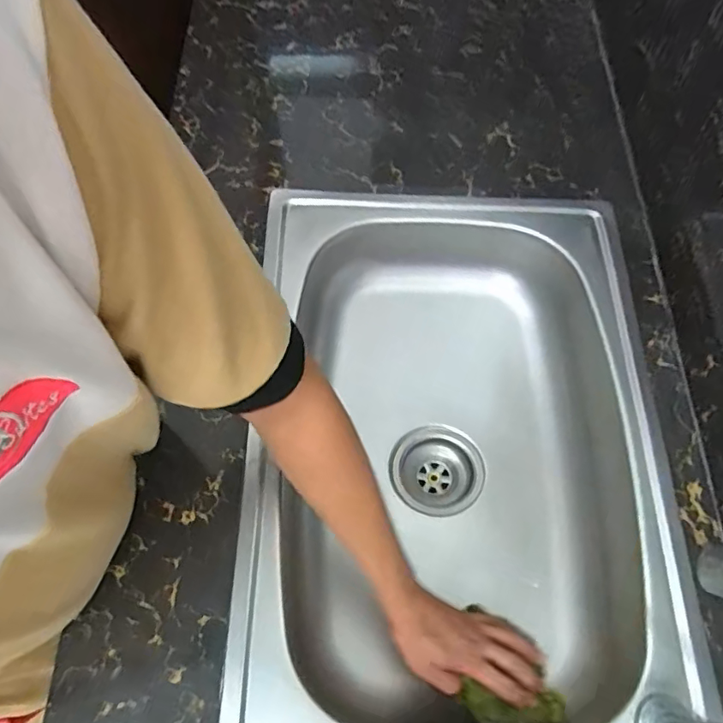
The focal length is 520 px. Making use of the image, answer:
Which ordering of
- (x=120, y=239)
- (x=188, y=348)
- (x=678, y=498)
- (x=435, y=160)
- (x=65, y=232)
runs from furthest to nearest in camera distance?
1. (x=435, y=160)
2. (x=678, y=498)
3. (x=188, y=348)
4. (x=120, y=239)
5. (x=65, y=232)

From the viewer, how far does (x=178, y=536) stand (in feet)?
1.491

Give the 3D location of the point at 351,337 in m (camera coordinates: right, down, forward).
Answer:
(-0.014, -0.025, 0.691)

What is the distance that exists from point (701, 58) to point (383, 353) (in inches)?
17.52

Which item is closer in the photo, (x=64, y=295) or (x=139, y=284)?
(x=64, y=295)

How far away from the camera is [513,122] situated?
29.92 inches

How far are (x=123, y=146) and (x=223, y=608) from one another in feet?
1.202

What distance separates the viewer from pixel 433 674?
436mm

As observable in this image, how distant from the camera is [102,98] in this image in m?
0.200

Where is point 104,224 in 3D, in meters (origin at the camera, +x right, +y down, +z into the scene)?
(-0.103, -0.052, 0.216)

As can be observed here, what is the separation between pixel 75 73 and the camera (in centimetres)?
19.3

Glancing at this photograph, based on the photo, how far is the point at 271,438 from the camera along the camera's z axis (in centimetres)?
38.9

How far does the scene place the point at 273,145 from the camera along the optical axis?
697mm

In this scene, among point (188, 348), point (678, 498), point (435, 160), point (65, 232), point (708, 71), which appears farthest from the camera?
point (435, 160)

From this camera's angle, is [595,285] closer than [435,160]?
Yes

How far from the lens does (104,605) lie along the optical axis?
41.9 cm

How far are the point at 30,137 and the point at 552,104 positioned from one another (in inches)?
30.06

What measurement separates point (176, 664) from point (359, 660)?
170 mm

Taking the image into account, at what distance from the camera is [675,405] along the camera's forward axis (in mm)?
532

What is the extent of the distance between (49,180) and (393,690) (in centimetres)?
47.9

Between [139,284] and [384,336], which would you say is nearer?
[139,284]

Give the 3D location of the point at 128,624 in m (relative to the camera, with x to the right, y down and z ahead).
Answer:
(-0.198, 0.225, 0.413)

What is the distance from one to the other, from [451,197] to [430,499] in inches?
14.33
